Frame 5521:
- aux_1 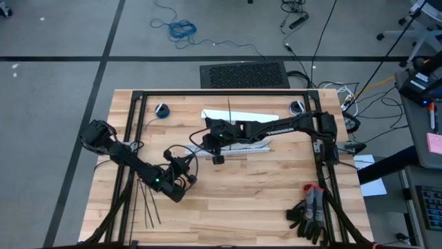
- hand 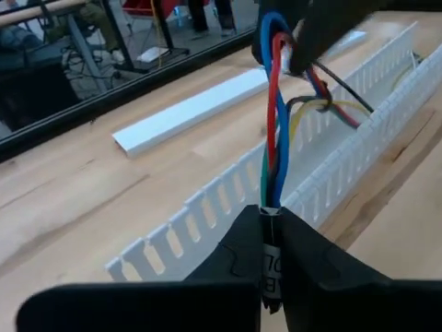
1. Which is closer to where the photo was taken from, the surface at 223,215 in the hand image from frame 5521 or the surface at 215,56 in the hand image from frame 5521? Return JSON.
{"answer": "surface at 223,215 in the hand image from frame 5521"}
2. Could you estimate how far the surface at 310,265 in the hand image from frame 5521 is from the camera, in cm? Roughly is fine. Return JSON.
{"answer_cm": 6}
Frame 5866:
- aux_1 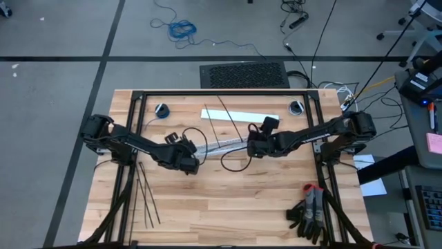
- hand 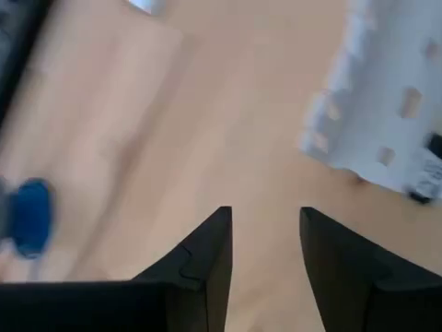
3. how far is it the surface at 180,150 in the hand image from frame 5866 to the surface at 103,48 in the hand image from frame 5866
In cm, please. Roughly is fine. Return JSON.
{"answer_cm": 13}
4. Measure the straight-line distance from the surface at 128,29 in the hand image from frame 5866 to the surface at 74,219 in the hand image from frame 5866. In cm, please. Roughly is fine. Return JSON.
{"answer_cm": 16}
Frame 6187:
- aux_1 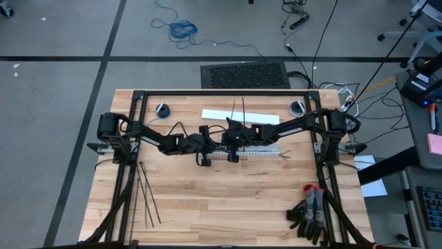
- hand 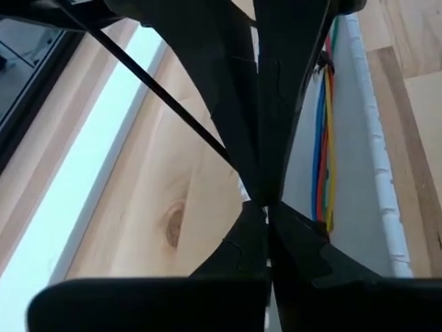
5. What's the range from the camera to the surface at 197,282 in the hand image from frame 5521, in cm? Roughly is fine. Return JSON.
{"answer_cm": 4}
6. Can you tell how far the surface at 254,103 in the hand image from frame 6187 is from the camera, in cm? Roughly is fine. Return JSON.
{"answer_cm": 9}
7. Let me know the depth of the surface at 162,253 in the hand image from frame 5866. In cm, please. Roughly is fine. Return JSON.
{"answer_cm": 19}
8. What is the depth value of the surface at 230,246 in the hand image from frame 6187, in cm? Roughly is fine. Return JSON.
{"answer_cm": 7}
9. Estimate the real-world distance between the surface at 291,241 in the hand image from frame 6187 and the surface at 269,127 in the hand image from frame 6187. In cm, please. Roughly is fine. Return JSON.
{"answer_cm": 3}
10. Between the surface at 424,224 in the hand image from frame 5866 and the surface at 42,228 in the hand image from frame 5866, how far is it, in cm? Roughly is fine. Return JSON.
{"answer_cm": 27}
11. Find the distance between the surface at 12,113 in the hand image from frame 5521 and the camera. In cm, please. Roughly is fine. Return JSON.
{"answer_cm": 211}
